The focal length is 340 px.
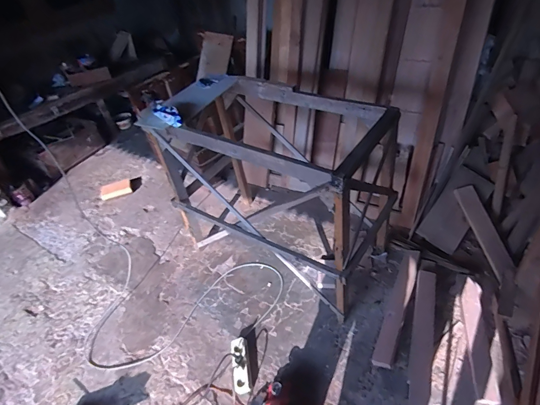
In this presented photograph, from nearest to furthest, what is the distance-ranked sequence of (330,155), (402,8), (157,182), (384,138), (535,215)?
(384,138), (535,215), (402,8), (330,155), (157,182)

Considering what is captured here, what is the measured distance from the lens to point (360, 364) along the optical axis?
1.285m

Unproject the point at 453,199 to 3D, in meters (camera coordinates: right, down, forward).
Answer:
(0.910, -0.015, 1.619)

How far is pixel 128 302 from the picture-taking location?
168.2 centimetres

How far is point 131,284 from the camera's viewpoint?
1.750 m

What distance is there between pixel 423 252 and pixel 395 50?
1.041 meters

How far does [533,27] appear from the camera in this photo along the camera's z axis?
191.0cm

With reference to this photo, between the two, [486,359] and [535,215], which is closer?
[486,359]

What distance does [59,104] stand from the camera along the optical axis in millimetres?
2502

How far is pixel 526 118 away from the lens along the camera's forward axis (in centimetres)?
168.4

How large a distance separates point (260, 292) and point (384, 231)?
0.655 m

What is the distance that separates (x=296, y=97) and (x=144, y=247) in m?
1.216

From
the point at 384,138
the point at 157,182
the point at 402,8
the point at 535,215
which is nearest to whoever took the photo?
the point at 384,138

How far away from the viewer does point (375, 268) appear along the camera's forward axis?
1601 mm

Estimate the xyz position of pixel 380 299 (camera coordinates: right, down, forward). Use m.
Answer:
(0.490, 0.427, 1.469)

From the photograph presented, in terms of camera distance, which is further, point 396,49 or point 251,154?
point 396,49

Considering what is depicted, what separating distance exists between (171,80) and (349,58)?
1.368 meters

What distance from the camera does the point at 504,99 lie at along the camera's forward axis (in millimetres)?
1744

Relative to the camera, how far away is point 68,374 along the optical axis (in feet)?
4.811

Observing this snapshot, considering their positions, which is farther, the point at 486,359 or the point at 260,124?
the point at 260,124

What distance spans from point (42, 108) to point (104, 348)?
1.754 meters

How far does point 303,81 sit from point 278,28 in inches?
13.93

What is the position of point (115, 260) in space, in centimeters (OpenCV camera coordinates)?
(-82.6, 30.9, 188.5)
